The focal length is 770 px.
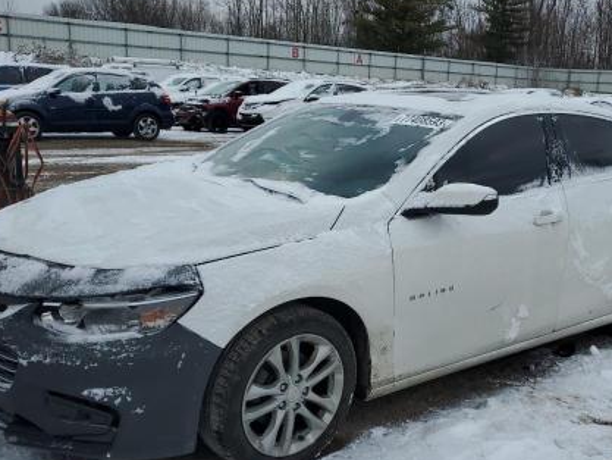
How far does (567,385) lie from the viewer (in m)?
4.24

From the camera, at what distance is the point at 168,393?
113 inches

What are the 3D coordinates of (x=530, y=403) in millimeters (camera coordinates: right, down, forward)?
(1193, 920, 3985)

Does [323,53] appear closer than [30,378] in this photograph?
No

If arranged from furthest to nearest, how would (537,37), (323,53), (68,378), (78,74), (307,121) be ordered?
1. (537,37)
2. (323,53)
3. (78,74)
4. (307,121)
5. (68,378)

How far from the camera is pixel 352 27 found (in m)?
59.2

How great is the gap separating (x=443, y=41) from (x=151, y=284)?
5724 cm

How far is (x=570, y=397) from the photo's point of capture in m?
4.07

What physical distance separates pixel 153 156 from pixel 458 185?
457 inches

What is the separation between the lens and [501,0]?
202 feet

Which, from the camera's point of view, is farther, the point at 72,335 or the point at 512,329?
the point at 512,329

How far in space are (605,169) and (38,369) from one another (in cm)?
341

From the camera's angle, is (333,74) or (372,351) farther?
(333,74)

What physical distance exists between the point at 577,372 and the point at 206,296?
2.57 metres

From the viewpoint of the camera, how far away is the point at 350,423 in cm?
376

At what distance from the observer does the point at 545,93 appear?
194 inches

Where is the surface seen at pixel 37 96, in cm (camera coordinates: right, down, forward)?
(-554, -275, 1633)

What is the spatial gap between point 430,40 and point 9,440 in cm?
5497

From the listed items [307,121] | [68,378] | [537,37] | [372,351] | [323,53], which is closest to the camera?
[68,378]

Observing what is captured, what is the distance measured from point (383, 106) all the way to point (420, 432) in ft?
6.02

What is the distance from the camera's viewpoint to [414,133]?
13.1 feet

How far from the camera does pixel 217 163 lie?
4423 mm

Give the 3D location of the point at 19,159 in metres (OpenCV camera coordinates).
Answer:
(-2.58, -0.63, 7.11)
